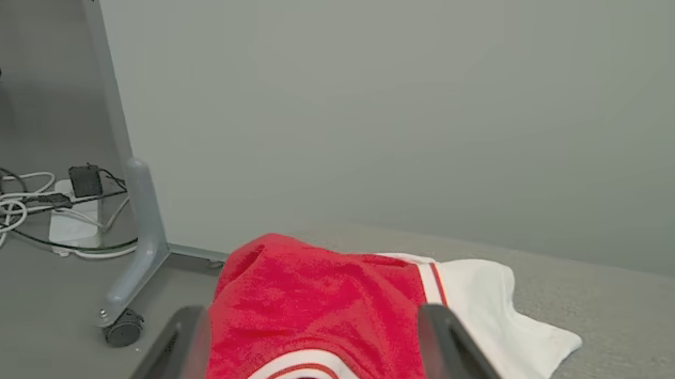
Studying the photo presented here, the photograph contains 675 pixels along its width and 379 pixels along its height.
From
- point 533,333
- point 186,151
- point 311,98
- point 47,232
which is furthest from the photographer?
point 47,232

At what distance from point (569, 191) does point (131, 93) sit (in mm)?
618

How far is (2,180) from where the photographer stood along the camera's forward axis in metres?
1.166

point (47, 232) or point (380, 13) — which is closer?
point (380, 13)

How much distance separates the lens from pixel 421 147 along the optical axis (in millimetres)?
714

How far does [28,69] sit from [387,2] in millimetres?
1494

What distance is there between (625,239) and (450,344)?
28.77 inches

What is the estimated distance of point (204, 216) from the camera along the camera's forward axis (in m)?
0.862

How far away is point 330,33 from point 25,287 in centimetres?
69.1

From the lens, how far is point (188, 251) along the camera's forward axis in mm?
911

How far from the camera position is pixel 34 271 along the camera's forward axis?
0.932m

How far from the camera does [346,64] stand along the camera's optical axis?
0.683 m

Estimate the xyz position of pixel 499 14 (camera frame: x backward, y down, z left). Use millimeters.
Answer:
(-616, -189, -177)

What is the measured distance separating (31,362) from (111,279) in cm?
20.0

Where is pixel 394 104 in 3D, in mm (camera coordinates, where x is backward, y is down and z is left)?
(-694, -105, -72)

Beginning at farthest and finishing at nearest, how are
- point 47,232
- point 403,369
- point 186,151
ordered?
point 47,232
point 186,151
point 403,369

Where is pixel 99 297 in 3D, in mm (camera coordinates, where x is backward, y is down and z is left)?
(-882, 186, 415)

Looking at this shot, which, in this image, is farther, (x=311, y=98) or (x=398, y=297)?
(x=311, y=98)

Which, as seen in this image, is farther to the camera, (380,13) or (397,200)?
(397,200)

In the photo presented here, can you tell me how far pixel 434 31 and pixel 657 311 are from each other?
38.8cm

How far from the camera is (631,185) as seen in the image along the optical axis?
67.7 cm

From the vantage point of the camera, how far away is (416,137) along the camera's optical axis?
27.97 inches

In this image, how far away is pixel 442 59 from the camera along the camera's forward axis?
653 mm
